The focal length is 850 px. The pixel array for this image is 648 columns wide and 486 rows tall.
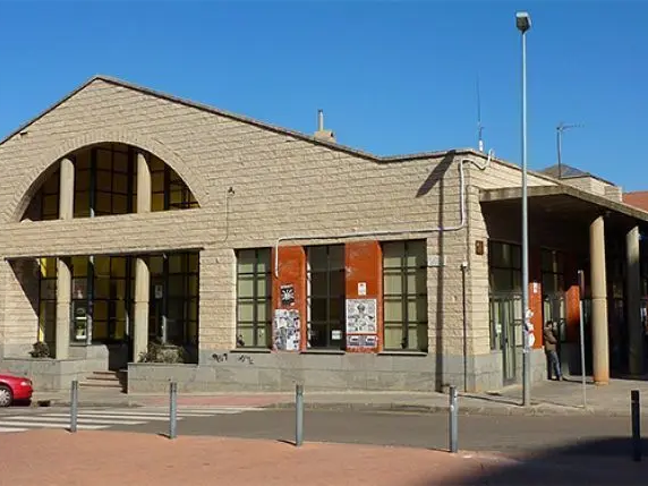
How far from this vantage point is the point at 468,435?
45.5 ft

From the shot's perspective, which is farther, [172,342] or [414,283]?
[172,342]

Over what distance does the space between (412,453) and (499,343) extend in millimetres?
11154

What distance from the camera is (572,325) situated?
86.3 ft

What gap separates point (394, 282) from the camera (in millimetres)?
22001

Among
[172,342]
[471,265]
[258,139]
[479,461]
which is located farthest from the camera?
[172,342]

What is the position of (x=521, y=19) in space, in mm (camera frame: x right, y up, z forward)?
(4173, 4711, 17941)

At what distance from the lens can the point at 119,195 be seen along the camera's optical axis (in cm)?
3155

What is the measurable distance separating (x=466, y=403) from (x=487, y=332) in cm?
321

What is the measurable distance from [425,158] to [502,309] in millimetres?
4694

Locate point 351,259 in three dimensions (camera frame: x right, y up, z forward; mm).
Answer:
(728, -445, 22334)

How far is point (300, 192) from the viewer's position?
23297mm

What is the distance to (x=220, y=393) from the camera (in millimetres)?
24153

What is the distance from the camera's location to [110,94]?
91.2ft

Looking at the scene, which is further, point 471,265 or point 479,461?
point 471,265

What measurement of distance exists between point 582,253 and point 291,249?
33.1ft

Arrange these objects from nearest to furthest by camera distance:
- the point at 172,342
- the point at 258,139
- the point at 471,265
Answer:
the point at 471,265 < the point at 258,139 < the point at 172,342

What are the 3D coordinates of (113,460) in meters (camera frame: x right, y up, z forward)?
(-2.83, -2.93, 11.57)

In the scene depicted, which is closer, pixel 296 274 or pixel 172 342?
pixel 296 274

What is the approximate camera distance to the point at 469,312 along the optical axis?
2036 centimetres

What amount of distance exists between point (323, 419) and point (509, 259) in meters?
8.48

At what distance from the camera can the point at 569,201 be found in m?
21.1

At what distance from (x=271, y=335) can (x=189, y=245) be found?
154 inches
